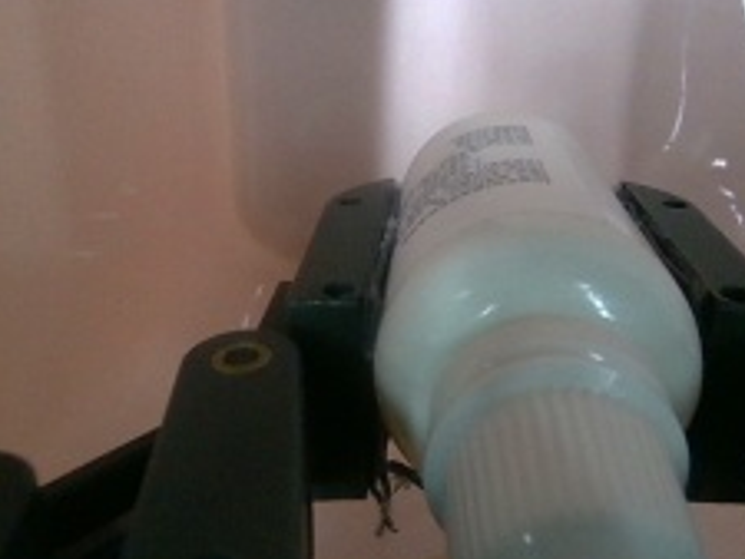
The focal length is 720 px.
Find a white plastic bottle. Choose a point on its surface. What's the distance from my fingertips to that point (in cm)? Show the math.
Where the fingertips would meet: pixel (489, 253), depth ≈ 11.2 cm
White plastic bottle: pixel (538, 352), depth ≈ 6.3 cm
Forward = object depth − fingertip depth = 6.3 − 11.2 = -4.9 cm
Right of the fingertips ≈ 0.0 cm
Down from the fingertips ≈ 0.6 cm
Straight-line distance = √(forward² + right² + down²) = √((-4.9)² + 0.0² + 0.6²) = 4.9 cm
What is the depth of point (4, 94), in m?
0.166
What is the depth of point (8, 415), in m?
0.198
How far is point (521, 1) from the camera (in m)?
0.163
